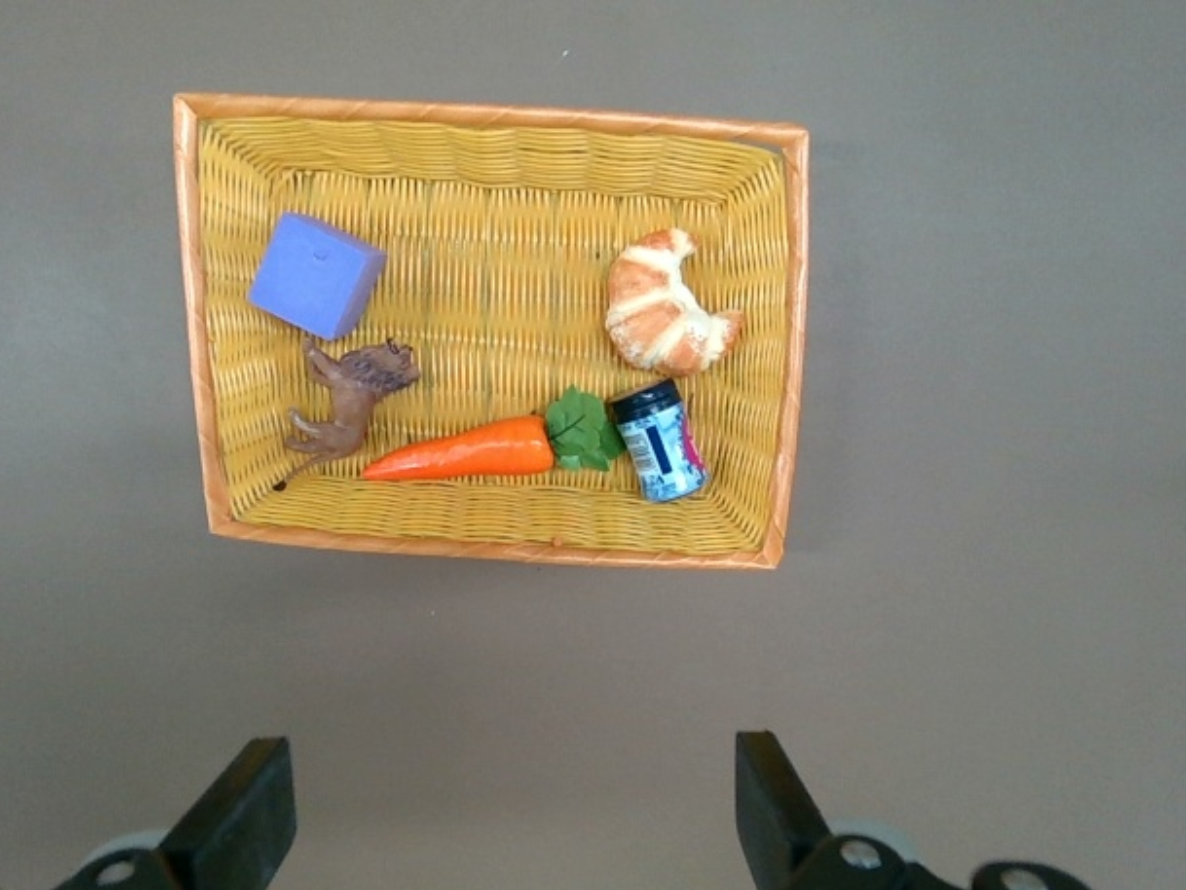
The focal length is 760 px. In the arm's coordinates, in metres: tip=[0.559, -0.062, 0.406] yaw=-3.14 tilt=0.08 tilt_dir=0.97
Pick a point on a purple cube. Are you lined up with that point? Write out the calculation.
Purple cube: at (318, 273)
Going straight down, the gripper lands at: (570, 460)
Gap right in the picture ~ -0.158 m
Gap up in the picture ~ 0.127 m
Picture right, in the arm's axes = (cos(yaw), sin(yaw)) = (cos(-3.14), sin(-3.14)) = (-1.000, -0.002)
Picture up, in the arm's axes = (-sin(yaw), cos(yaw)) = (0.002, -1.000)
Move = gap right * picture right + gap up * picture up = -0.158 * (-1.000, -0.002) + 0.127 * (0.002, -1.000) = (0.158, -0.127) m
Target = tip + move = (0.559, -0.062) + (0.158, -0.127) = (0.717, -0.189) m
Distance to move = sqrt(0.158**2 + (-0.127)**2) = 0.203 m
Lined up (within 0.02 m)? 0.203 >= 0.02, so no
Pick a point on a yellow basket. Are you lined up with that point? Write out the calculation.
Yellow basket: at (499, 209)
Going straight down, the gripper lands at: (570, 460)
Gap right in the picture ~ -0.049 m
Gap up in the picture ~ 0.174 m
Picture right, in the arm's axes = (cos(yaw), sin(yaw)) = (cos(-3.14), sin(-3.14)) = (-1.000, -0.002)
Picture up, in the arm's axes = (-sin(yaw), cos(yaw)) = (0.002, -1.000)
Move = gap right * picture right + gap up * picture up = -0.049 * (-1.000, -0.002) + 0.174 * (0.002, -1.000) = (0.049, -0.174) m
Target = tip + move = (0.559, -0.062) + (0.049, -0.174) = (0.608, -0.236) m
Distance to move = sqrt(0.049**2 + (-0.174)**2) = 0.181 m
Lined up (within 0.02 m)? 0.181 >= 0.02, so no
